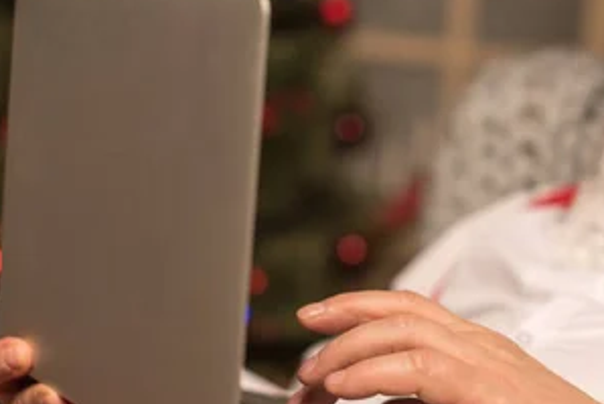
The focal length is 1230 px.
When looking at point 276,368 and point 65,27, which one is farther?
point 276,368

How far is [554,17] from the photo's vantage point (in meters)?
3.44

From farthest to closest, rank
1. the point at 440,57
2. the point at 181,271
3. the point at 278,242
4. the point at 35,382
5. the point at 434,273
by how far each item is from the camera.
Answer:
1. the point at 440,57
2. the point at 278,242
3. the point at 434,273
4. the point at 35,382
5. the point at 181,271

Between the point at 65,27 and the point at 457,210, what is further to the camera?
the point at 457,210

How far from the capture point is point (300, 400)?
0.89 metres

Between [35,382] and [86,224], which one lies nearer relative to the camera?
[86,224]

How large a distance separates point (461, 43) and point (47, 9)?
2.49 m

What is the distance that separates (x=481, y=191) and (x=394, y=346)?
90 cm

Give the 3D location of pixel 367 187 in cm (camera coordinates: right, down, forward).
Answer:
(14, -3, 260)

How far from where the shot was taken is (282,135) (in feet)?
7.77

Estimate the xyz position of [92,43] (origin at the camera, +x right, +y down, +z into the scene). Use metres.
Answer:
(-0.15, -0.11, 0.88)

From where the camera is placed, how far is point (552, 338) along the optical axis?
1.24 m

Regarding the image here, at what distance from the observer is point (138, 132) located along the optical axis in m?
0.80

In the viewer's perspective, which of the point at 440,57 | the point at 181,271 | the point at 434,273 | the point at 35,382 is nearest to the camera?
the point at 181,271

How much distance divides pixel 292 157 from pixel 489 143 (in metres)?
0.74

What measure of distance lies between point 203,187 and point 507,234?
2.85ft

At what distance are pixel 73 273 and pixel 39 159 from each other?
0.12 m

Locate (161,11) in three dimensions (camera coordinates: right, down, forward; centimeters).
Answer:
(-9, -12, 78)

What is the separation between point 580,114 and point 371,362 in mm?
956

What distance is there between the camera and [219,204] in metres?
0.68

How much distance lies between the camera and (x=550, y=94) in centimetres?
169

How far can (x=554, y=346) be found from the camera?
1223mm

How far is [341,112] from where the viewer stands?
2445 mm
